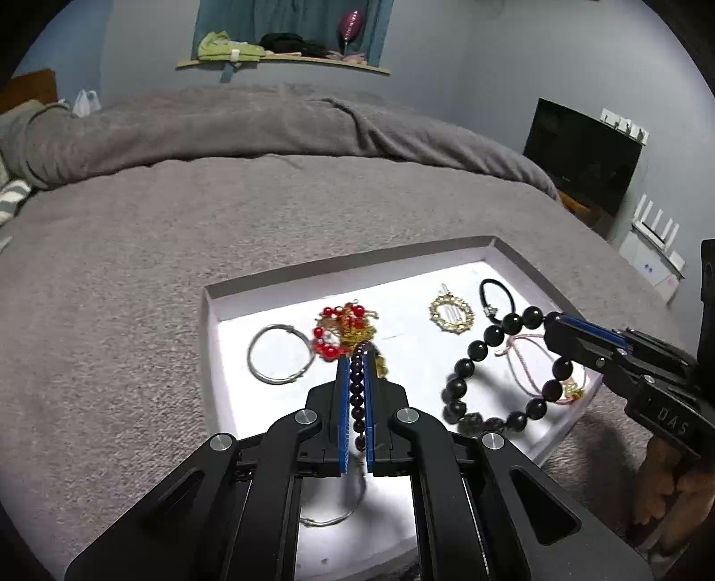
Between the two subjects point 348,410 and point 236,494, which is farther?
point 348,410

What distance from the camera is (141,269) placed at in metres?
0.209

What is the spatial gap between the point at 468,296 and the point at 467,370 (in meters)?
0.095

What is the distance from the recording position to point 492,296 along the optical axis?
250 millimetres

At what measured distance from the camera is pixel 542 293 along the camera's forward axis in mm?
238

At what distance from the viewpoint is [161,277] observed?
20.7 cm

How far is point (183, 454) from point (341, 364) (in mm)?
110

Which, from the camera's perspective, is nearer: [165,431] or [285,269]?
[165,431]

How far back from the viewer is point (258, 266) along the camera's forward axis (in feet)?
0.785

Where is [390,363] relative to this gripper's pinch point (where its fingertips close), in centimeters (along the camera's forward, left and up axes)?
(5.6, -2.3, -1.2)

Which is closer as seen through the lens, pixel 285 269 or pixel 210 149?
pixel 285 269

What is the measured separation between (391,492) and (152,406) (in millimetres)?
151

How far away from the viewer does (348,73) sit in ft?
5.248

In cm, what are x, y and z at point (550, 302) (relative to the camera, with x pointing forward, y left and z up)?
(23.0, -19.6, -0.7)

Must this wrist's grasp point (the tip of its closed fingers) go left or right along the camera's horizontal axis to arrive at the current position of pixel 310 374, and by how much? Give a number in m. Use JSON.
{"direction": "left", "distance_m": 0.030}

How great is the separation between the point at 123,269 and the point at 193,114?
0.473 meters

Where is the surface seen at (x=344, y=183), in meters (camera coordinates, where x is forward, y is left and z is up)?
(0.417, 0.021, 0.181)

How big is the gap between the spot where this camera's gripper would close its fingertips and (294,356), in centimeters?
6.5

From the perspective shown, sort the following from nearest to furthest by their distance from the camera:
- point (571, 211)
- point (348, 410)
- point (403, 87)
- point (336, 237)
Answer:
point (348, 410) → point (336, 237) → point (571, 211) → point (403, 87)

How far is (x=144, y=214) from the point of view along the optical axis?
0.279 metres

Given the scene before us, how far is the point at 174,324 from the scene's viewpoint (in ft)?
0.574

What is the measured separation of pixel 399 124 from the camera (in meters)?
0.562

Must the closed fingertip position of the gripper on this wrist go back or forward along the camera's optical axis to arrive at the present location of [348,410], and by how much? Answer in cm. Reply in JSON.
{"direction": "back", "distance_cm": 4.4}

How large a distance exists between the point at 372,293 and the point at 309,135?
17.64 inches

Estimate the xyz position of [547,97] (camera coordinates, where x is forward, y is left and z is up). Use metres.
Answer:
(1.020, -1.137, 1.191)

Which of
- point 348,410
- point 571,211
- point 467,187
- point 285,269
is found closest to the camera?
point 348,410

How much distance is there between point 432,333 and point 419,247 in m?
0.078
